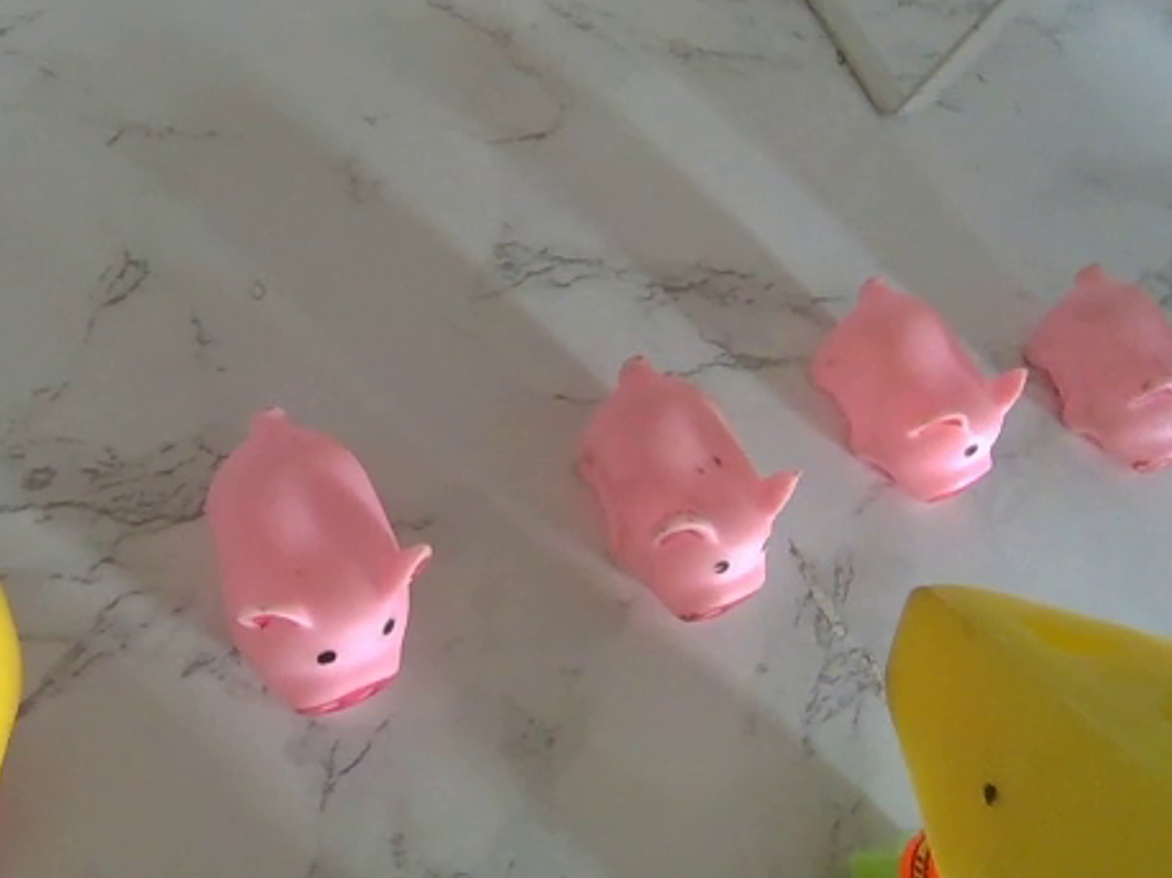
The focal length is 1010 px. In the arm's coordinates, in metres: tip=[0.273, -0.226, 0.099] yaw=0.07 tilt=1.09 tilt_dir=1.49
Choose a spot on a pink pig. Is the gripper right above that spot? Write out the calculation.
Pink pig: at (321, 572)
Spot straight below the gripper: (311, 765)
Error right in the image ≈ -0.004 m
Error up in the image ≈ 0.025 m
Image right, in the arm's axes = (cos(yaw), sin(yaw)) = (cos(0.07), sin(0.07)) = (0.998, 0.070)
Image up, in the arm's axes = (-sin(yaw), cos(yaw)) = (-0.070, 0.998)
Move = error right × image right + error up × image up = -0.004 × (0.998, 0.070) + 0.025 × (-0.070, 0.998) = (-0.006, 0.025) m
Goal = tip + move = (0.273, -0.226) + (-0.006, 0.025) = (0.267, -0.201) m
Length of the move = √((-0.006)² + 0.025²) = 0.026 m
Lined up (within 0.02 m)? 0.026 ≥ 0.02, so no
